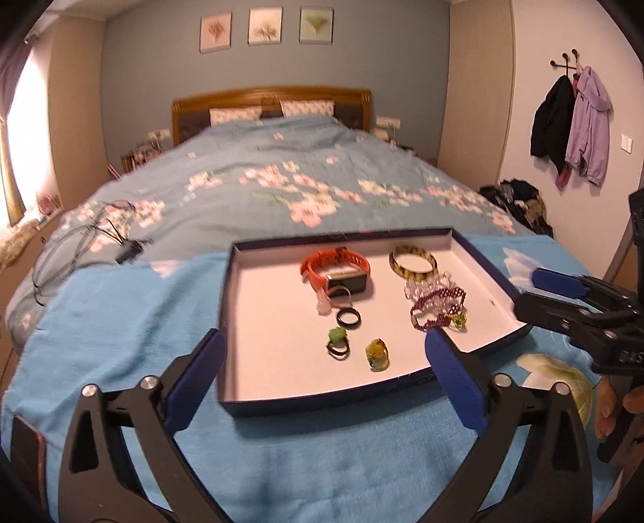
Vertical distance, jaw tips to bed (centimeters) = 7.1
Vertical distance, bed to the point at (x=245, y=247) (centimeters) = 2.0
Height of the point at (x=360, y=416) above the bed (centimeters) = 0.0
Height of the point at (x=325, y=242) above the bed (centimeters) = 1.8
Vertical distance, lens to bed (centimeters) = 17.6
